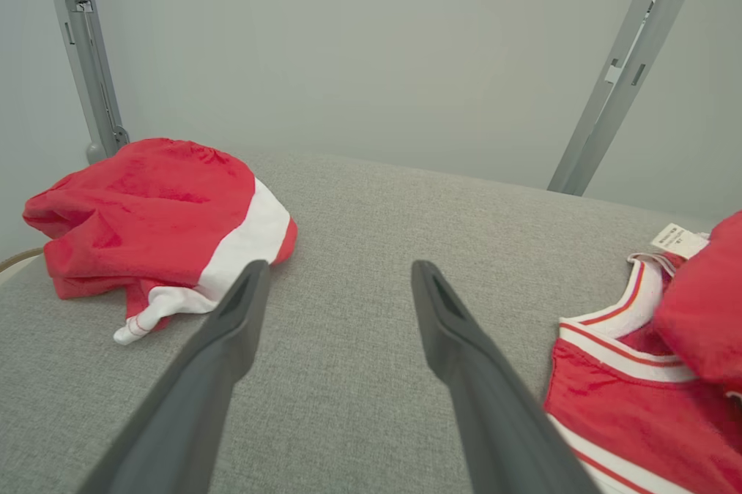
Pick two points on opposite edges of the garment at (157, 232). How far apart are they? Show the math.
Actual span ~ 17.7 cm
Endpoints: (55, 285), (258, 181)
Span in pixels = sqrt((258 - 55)**2 + (285 - 181)**2) = 228 px
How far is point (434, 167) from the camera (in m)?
0.740
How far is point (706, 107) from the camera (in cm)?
58.0
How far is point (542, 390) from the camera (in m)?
0.199
